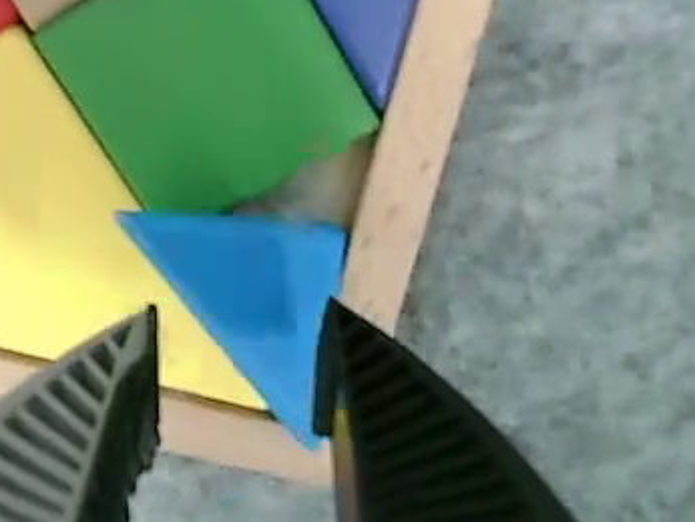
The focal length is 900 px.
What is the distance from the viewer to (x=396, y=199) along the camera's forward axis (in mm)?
137

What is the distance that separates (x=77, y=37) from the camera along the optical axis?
0.12 meters

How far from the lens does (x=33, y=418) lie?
0.319ft

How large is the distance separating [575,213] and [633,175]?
0.01m

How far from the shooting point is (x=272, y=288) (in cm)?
13.7

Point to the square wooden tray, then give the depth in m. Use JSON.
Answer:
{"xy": [456, 45], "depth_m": 0.126}

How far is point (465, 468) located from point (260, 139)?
0.187ft

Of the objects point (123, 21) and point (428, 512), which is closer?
point (428, 512)

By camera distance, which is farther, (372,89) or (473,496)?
(372,89)

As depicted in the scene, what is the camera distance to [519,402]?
0.514 ft

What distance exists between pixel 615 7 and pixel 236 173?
2.31 inches

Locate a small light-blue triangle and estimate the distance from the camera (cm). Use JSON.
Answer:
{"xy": [248, 266], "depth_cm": 13.5}

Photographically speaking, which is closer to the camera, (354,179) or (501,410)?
(354,179)

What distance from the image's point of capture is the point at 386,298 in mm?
144

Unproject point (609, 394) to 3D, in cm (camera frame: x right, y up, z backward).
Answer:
(4.3, -2.2, -15.7)

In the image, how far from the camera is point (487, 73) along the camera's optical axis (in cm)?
13.3

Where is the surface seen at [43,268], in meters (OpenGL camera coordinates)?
(-0.046, -0.001, -0.135)

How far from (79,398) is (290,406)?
4.8 centimetres

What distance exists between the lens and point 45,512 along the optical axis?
85 mm
